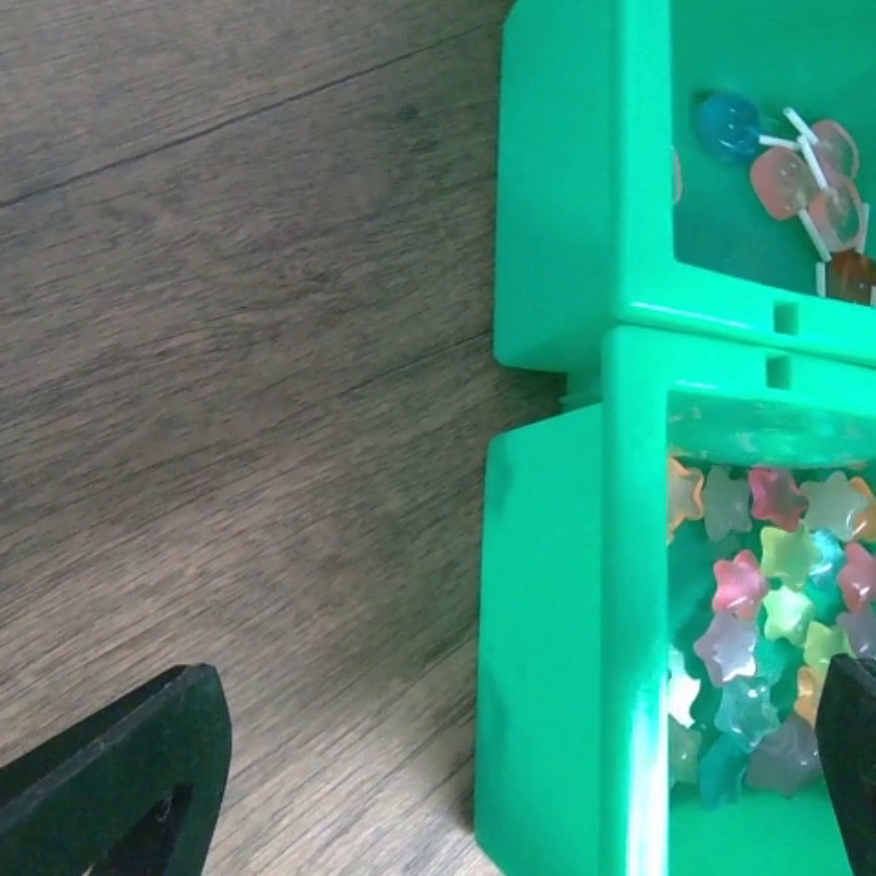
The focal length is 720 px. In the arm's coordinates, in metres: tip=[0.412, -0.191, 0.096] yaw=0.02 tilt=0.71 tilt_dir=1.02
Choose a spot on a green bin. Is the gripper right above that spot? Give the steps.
Green bin: pixel (604, 77)
Where the gripper would land: (373, 636)
Gap right in the picture ≈ 0.022 m
Gap up in the picture ≈ 0.105 m
Picture right, in the arm's axes = (cos(yaw), sin(yaw)) = (cos(0.02), sin(0.02)) = (1.000, 0.020)
Picture up, in the arm's axes = (-sin(yaw), cos(yaw)) = (-0.020, 1.000)
Move = gap right × picture right + gap up × picture up = 0.022 × (1.000, 0.020) + 0.105 × (-0.020, 1.000) = (0.020, 0.105) m
Goal = tip + move = (0.412, -0.191) + (0.020, 0.105) = (0.432, -0.086) m
Length of the move = √(0.020² + 0.105²) = 0.107 m
Lined up (within 0.02 m)? 0.107 ≥ 0.02, so no
